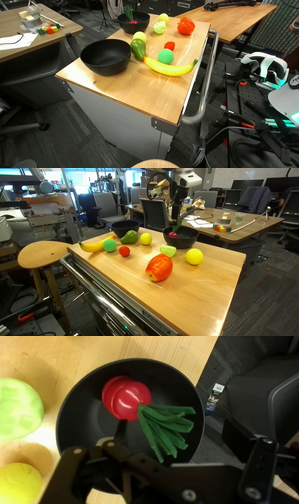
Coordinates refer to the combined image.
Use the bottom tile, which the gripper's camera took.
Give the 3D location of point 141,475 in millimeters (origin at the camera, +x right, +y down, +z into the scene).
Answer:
(-4, 26, 83)

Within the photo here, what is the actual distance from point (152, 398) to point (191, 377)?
0.224 ft

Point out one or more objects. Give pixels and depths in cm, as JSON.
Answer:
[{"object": "red toy", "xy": [132, 399], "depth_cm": 18.8}]

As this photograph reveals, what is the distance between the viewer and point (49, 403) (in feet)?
0.72

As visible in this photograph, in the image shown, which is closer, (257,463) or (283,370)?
(257,463)

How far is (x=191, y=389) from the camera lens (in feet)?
0.67

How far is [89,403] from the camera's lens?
0.22m

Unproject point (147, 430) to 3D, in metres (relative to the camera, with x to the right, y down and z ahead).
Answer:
(-0.003, 0.010, 0.171)

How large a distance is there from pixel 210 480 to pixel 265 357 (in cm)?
157.5

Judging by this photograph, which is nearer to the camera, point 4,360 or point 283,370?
point 4,360

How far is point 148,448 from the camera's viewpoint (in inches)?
10.75

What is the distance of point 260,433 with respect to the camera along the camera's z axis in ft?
3.60

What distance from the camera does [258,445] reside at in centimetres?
10.9

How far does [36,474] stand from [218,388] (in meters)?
1.32

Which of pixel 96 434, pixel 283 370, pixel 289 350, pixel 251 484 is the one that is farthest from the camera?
pixel 289 350

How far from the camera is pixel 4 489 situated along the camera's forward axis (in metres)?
0.19

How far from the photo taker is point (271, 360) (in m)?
1.24

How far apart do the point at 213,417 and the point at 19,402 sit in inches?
50.13
